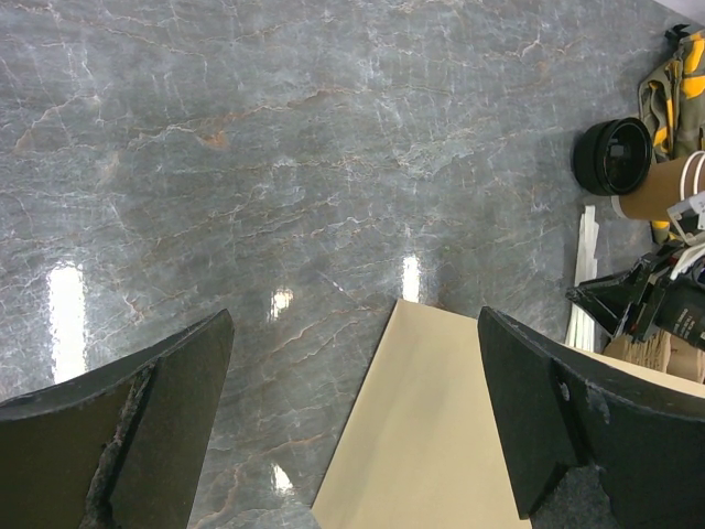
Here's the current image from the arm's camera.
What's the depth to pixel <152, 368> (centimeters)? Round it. 9 centimeters.
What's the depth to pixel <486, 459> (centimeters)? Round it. 26 centimeters.
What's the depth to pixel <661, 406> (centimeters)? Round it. 7 centimeters.
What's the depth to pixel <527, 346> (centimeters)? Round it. 11 centimeters.
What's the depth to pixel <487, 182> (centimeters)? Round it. 47 centimeters.
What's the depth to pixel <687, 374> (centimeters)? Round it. 55 centimeters.
